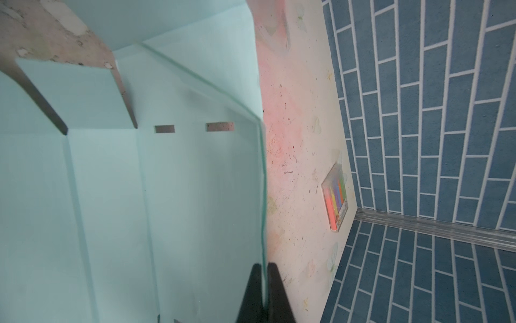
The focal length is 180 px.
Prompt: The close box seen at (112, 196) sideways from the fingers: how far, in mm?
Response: left: 113 mm

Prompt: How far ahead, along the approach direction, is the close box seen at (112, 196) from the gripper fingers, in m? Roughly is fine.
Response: 0.06 m

